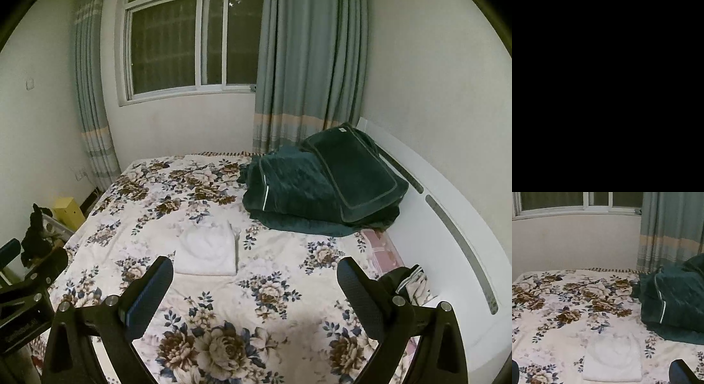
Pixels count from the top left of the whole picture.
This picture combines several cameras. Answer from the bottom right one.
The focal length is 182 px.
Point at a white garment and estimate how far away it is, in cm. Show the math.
Location: (612, 359)
Opposite edges: (585, 357), (640, 358)
Apparent size = sqrt((640 - 585)^2 + (358 - 357)^2) = 55 px
Real size ≈ 25.5 cm
Depth = focal length * real size / apparent size = 182 * 25.5 / 55 = 84.4 cm
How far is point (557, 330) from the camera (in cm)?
94.8
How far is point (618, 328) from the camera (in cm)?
95.8
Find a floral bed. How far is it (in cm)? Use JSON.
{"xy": [544, 343], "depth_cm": 87.1}
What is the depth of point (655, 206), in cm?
130.0
